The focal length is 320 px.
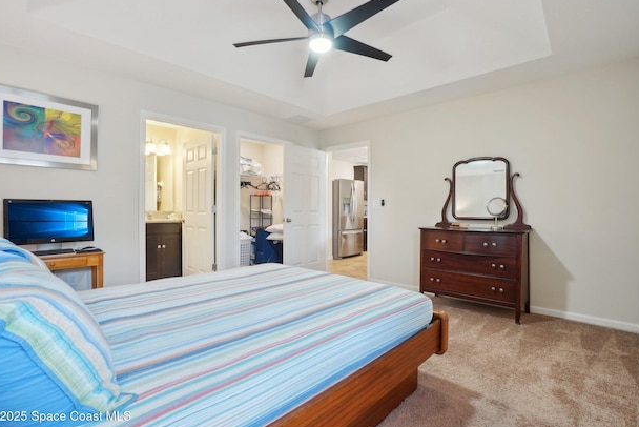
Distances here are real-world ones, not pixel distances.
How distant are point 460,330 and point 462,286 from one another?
601 millimetres

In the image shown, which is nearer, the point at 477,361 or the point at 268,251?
the point at 477,361

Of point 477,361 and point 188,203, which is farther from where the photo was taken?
point 188,203

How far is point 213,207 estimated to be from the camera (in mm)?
4117

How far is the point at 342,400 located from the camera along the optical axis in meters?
1.15

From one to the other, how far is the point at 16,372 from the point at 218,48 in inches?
127

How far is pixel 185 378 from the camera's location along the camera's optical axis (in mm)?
919

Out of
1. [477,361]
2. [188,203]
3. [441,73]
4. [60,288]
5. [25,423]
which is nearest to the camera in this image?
[25,423]

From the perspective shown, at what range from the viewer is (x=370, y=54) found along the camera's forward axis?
8.86 ft

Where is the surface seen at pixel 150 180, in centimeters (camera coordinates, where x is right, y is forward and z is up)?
(-291, 552, 57)

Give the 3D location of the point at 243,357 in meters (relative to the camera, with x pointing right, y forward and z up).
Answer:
(-0.25, 1.04, -0.47)

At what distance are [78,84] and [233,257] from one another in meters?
2.43

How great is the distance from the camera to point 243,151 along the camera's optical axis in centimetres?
648

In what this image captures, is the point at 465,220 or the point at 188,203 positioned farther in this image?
the point at 188,203

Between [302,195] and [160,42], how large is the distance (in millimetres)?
2734

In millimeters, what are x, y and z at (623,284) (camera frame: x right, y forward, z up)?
(2755, 2828, -642)

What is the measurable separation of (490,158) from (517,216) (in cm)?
71

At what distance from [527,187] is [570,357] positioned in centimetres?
173

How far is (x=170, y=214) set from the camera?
5.36m

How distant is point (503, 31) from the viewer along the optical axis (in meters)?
2.86

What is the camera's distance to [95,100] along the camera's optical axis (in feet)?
10.2

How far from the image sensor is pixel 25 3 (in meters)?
2.20

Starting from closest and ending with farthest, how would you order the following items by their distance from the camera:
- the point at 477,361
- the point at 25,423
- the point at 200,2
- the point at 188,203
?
1. the point at 25,423
2. the point at 477,361
3. the point at 200,2
4. the point at 188,203
